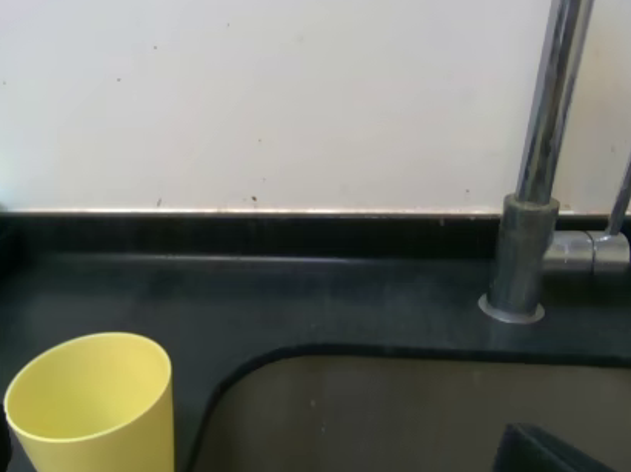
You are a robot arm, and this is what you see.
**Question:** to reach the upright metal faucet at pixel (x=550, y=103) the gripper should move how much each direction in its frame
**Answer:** Right: 19.4 cm; up: 1.1 cm; forward: 27.8 cm

